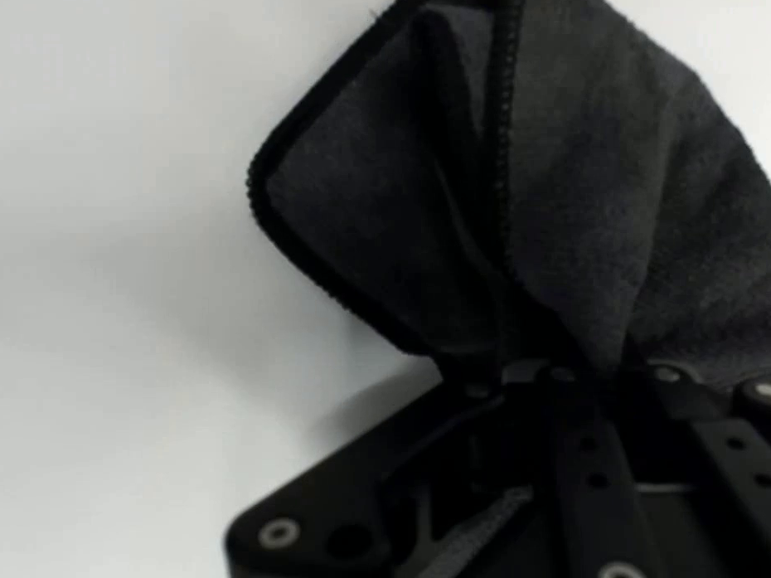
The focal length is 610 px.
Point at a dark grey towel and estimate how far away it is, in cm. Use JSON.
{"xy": [511, 187], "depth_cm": 14.0}
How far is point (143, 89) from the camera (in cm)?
17.4
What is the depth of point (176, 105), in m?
0.175
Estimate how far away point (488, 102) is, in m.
0.142
